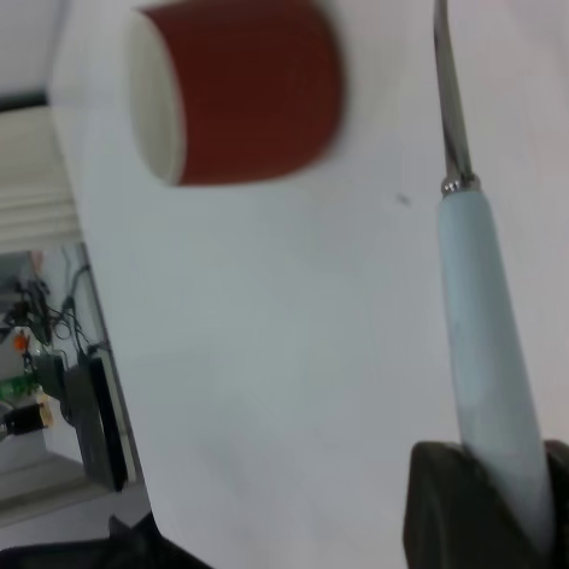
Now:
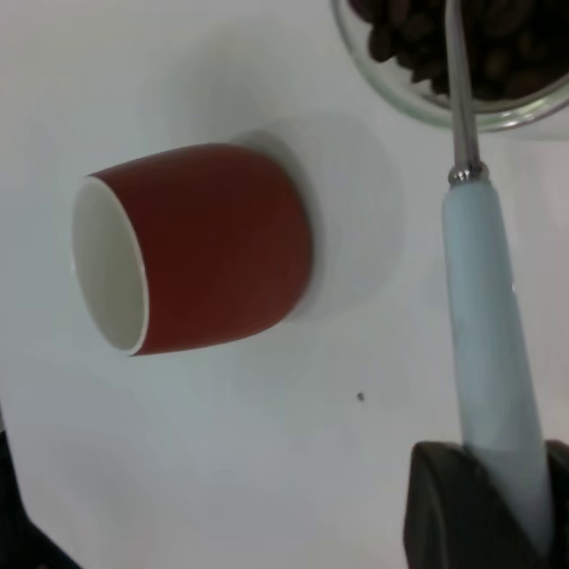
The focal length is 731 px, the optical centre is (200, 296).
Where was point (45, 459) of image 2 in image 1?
[166, 455]
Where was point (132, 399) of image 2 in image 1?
[226, 338]
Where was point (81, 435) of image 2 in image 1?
[191, 407]
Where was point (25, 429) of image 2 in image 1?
[149, 431]
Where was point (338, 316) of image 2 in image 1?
[373, 128]
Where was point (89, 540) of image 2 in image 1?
[208, 524]
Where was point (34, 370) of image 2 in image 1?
[151, 361]
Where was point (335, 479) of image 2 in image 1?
[394, 309]
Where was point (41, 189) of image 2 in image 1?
[142, 167]
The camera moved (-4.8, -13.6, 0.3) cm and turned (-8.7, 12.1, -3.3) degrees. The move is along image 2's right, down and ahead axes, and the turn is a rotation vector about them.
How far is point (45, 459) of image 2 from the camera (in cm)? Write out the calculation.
Match in image 1: (166, 455)
Lens distortion: small
With the camera's turn undone = (166, 455) rotated by (8.7, -12.1, 3.3) degrees = (3, 338)
Parallax in y = 338 - 459 = -121 px
Pixels from centre = 338 - 296 = 42 px
Depth = (focal length * move down - pixels from centre * move ahead) / parallax = (731 * (-13.6) - 42 * 0.3) / (-121) = (-9941.6 - 12.6) / (-121) = -9954.2 / (-121) = 82.3 cm
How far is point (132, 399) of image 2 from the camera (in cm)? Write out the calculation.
Match in image 1: (226, 338)
Lens distortion: small
With the camera's turn undone = (226, 338) rotated by (8.7, -12.1, 3.3) degrees = (71, 223)
Parallax in y = 223 - 399 = -176 px
Pixels from centre = 223 - 296 = -73 px
Depth = (focal length * move down - pixels from centre * move ahead) / parallax = (731 * (-13.6) - (-73) * 0.3) / (-176) = (-9941.6 - (-21.9)) / (-176) = -9919.7 / (-176) = 56.4 cm
